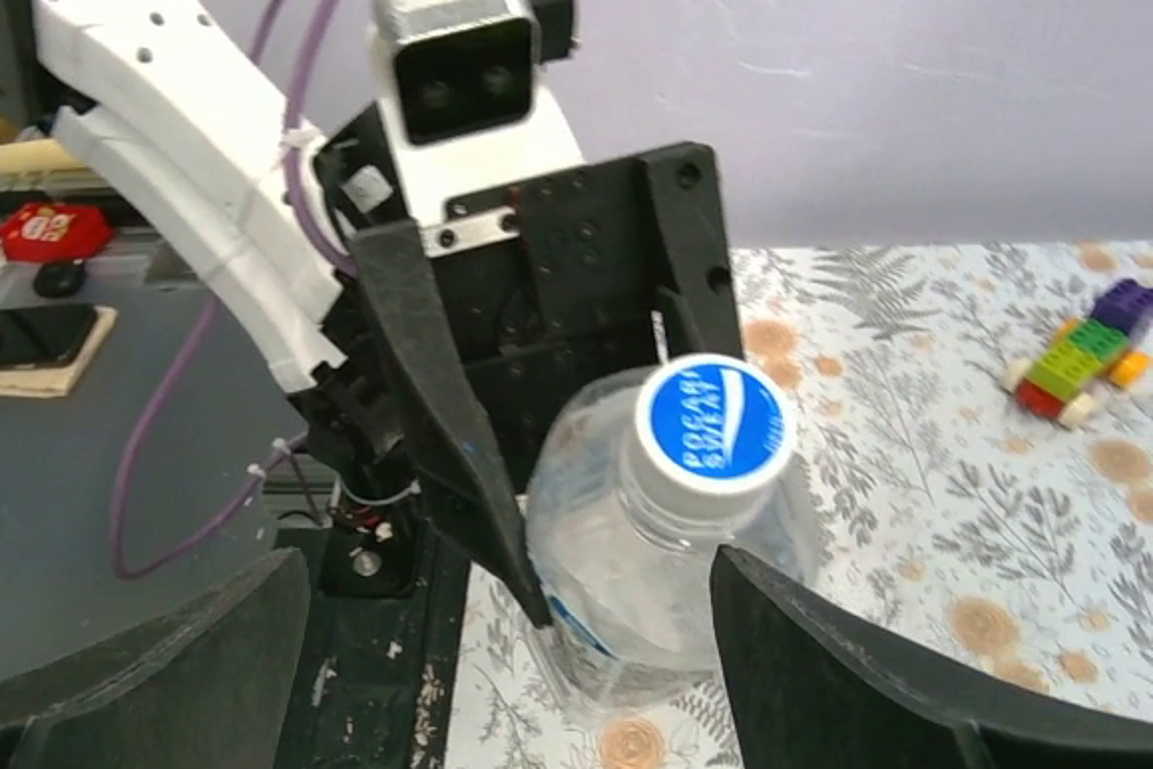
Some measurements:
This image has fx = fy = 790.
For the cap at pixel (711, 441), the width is 3 cm.
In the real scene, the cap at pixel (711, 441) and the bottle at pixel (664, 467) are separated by 1 cm, point to point.
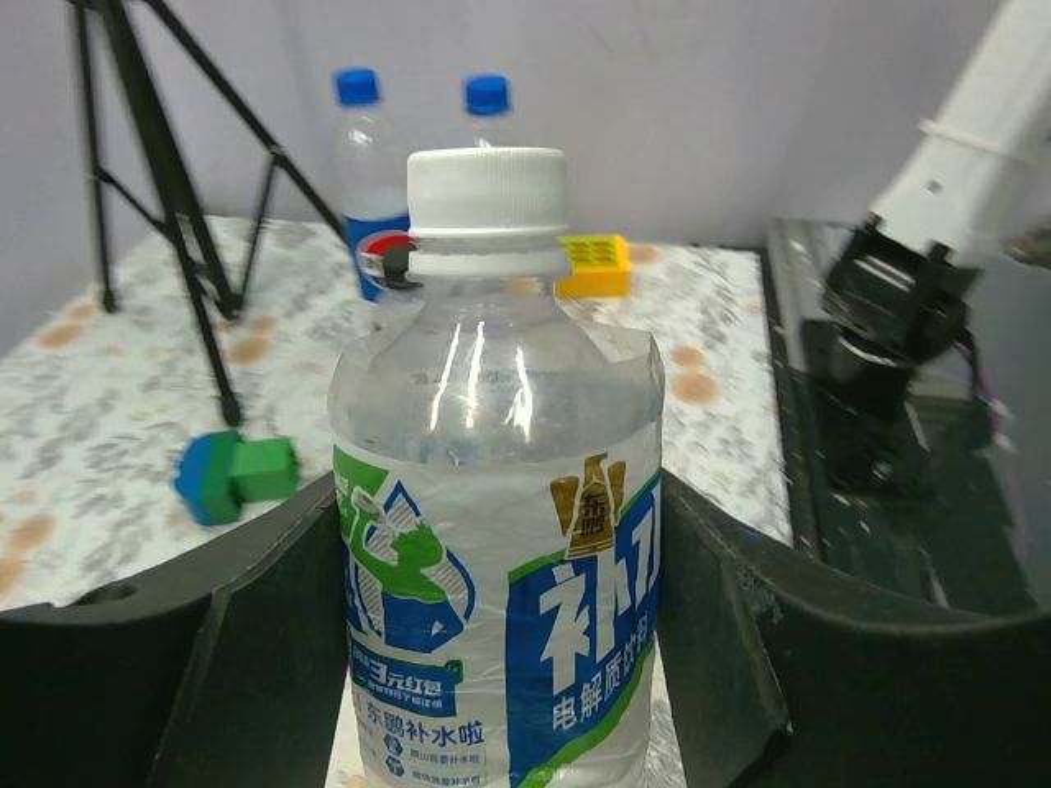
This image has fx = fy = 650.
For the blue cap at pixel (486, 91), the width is 3 cm.
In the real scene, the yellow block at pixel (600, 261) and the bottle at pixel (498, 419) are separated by 55 cm, point to point.
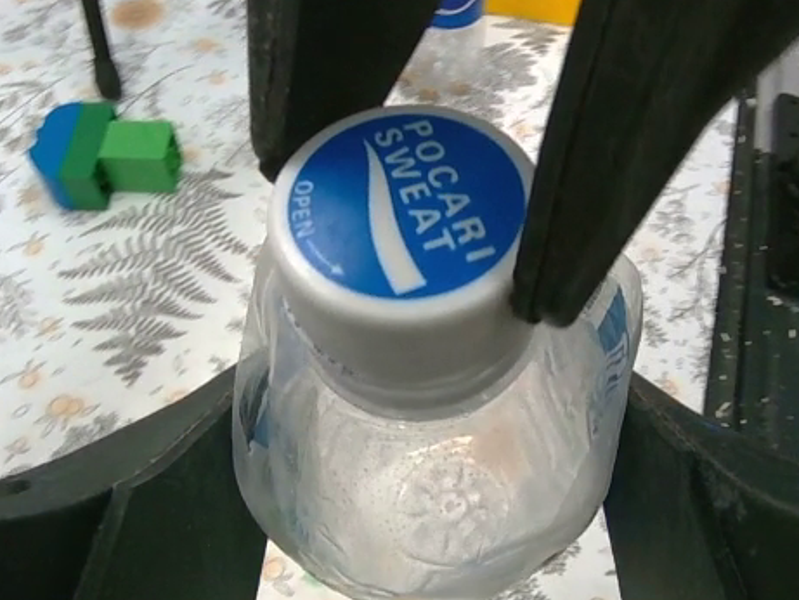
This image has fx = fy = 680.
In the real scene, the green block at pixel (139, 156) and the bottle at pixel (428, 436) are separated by 38 cm, point to point.
